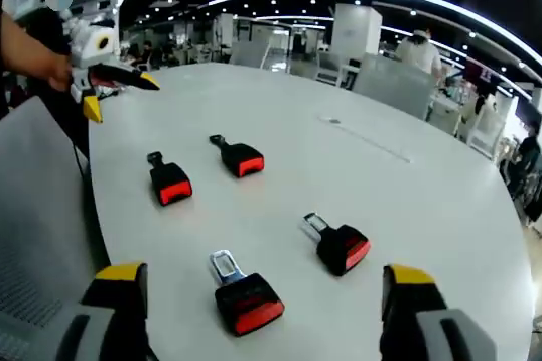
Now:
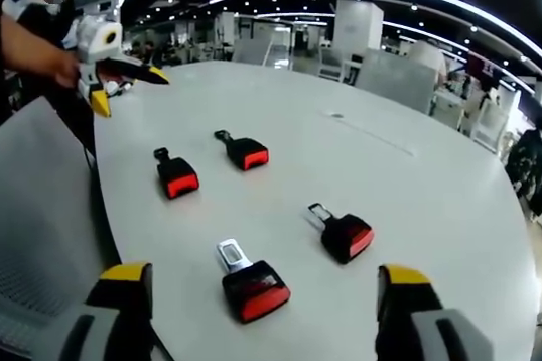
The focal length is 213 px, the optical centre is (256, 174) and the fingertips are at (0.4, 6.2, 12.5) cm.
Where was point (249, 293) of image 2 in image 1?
[242, 306]
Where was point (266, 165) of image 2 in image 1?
[261, 173]
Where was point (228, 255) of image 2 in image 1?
[221, 267]
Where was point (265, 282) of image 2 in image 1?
[259, 296]
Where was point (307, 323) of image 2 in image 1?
[302, 336]
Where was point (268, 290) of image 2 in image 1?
[262, 304]
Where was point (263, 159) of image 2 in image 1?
[258, 166]
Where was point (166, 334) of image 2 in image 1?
[159, 343]
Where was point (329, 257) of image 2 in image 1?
[325, 269]
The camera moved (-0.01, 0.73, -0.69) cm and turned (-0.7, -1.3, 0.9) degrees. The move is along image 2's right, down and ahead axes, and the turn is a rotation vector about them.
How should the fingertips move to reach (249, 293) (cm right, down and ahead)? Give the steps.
Match in image 1: (242, 306)
Lens distortion: too large to triangulate
Estimated depth ≈ 15.9 cm
Right of the camera ≈ -0.6 cm
Down from the camera ≈ 10.0 cm
Offset = (right, down, depth) − fingertips = (-0.6, 10.0, 15.9) − (0.4, 6.2, 12.5) = (-1.0, 3.8, 3.4) cm
Between the fingers? no
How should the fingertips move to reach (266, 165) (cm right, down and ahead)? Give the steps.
Match in image 1: (261, 173)
Lens distortion: small
Corrected for the turn = (261, 173) rotated by (0.7, 1.3, -0.9) degrees = (266, 170)
Disparity in y = 170 − 165 = 5 px, too small to triangulate
Estimated depth ≈ 36.2 cm
Right of the camera = (x − centre x) × depth ÷ focal length = (266 − 256) × 36.2 ÷ 213 = 1.7 cm
Down from the camera = (y − centre y) × depth ÷ focal length = (165 − 174) × 36.2 ÷ 213 = -1.5 cm
Offset = (right, down, depth) − fingertips = (1.7, -1.5, 36.2) − (0.4, 6.2, 12.5) = (1.3, -7.7, 23.7) cm
Between the fingers? no
